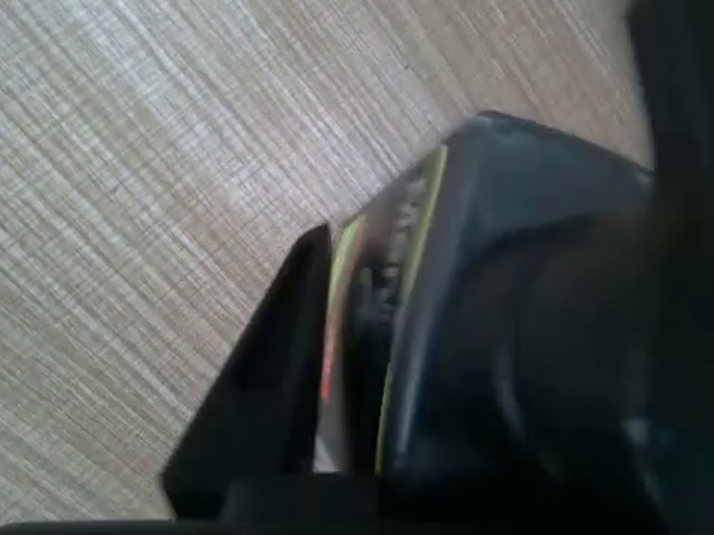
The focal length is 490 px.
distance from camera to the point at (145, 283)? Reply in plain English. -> Approximately 14.9 centimetres.
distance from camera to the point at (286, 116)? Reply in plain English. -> Approximately 15.8 centimetres.
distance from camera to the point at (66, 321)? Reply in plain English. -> Approximately 14.5 centimetres.
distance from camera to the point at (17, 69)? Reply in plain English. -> Approximately 14.1 centimetres.
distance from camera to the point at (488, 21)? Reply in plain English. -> Approximately 17.5 centimetres.
